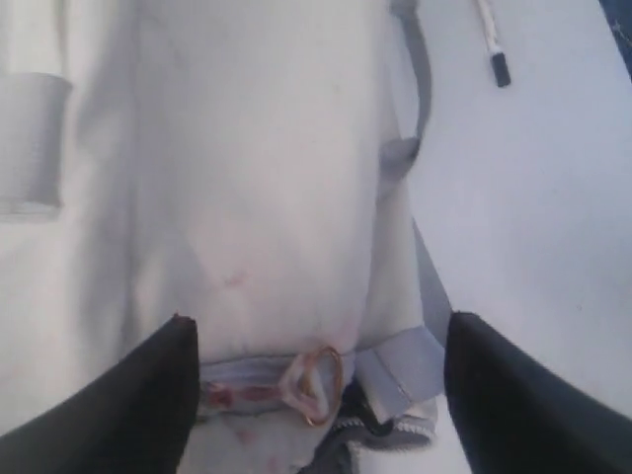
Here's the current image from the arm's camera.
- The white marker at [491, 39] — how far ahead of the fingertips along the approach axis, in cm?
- approx. 40.5 cm
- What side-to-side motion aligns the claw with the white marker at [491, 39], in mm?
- right: 170 mm
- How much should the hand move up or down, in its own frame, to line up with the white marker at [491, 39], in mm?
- up: 64 mm
